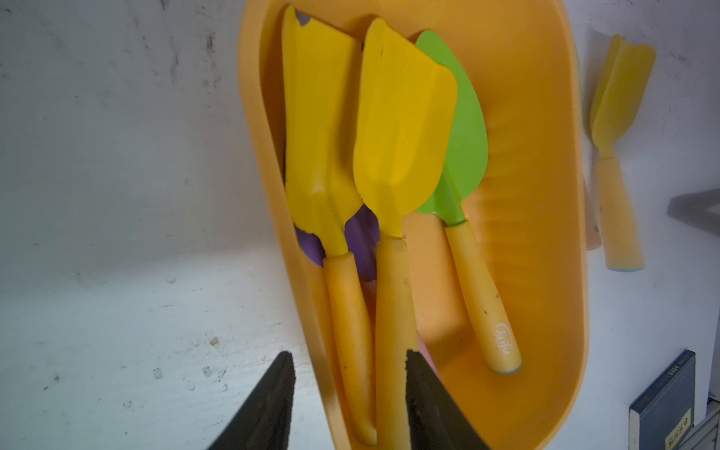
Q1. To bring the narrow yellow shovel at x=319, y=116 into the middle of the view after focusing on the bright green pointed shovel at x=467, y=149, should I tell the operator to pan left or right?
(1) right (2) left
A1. (2) left

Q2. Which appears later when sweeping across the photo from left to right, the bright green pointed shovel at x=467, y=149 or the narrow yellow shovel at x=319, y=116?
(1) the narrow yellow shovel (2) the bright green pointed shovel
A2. (2) the bright green pointed shovel

